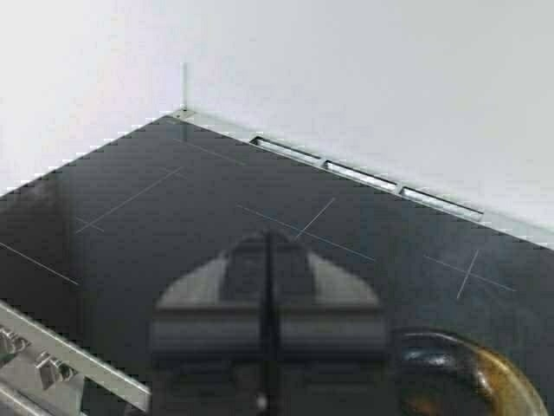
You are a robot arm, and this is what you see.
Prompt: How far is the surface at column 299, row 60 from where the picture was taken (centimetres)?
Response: about 94.1 cm

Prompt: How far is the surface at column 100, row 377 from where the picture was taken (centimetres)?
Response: about 58.1 cm

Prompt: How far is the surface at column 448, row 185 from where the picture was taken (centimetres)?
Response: about 92.9 cm

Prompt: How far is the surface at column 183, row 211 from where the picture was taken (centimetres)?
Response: about 80.4 cm

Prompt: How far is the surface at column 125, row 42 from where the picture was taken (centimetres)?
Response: about 106.9 cm

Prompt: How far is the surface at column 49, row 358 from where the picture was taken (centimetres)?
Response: about 64.9 cm

